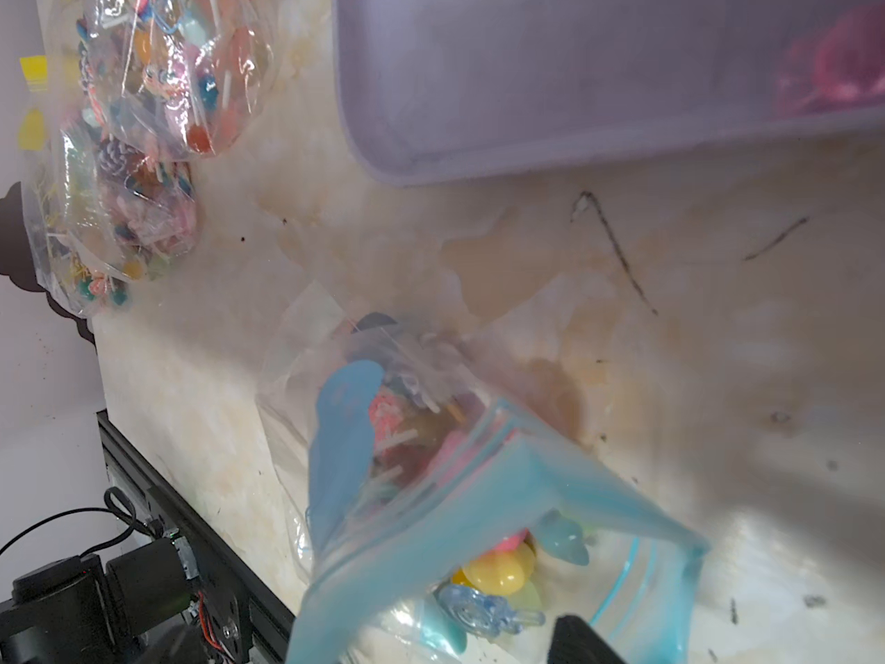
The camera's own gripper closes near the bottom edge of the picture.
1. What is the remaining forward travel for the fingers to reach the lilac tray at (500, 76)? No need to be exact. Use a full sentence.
In the gripper's forward direction, the gap from the tips to the lilac tray at (500, 76) measures 9 centimetres.
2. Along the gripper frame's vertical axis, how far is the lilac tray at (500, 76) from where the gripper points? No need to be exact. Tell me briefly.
Move the gripper 10 centimetres up.
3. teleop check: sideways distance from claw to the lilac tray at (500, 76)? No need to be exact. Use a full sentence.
Seen from the wrist camera, the lilac tray at (500, 76) is offset from the fingertips by 3 centimetres to the right.
